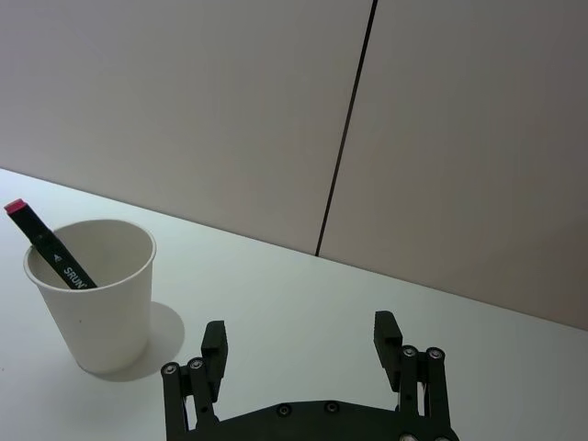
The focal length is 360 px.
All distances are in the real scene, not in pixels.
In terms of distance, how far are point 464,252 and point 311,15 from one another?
1.034 ft

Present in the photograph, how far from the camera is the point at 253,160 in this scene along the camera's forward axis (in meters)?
0.445

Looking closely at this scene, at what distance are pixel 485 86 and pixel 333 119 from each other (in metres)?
0.149

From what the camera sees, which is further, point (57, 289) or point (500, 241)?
point (500, 241)

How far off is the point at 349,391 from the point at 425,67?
323 mm

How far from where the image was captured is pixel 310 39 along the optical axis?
1.180ft

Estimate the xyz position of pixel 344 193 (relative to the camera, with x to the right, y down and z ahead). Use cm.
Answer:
(6.4, -3.3, 43.6)

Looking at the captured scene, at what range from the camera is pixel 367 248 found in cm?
46.8

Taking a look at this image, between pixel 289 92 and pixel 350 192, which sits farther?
pixel 350 192

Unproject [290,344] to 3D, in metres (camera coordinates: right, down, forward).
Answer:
(-0.001, 0.130, 0.383)

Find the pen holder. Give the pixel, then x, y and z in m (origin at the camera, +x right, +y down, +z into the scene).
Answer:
(92, 295), at (-0.136, 0.050, 0.244)

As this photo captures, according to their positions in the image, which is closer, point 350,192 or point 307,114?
point 307,114

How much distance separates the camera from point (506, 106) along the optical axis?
1.122 feet

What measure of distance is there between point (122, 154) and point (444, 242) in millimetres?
433

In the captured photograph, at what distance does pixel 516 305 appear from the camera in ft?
1.486

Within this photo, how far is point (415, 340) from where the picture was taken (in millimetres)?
413

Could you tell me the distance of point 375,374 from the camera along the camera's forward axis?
0.371 m

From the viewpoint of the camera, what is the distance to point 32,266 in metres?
0.255
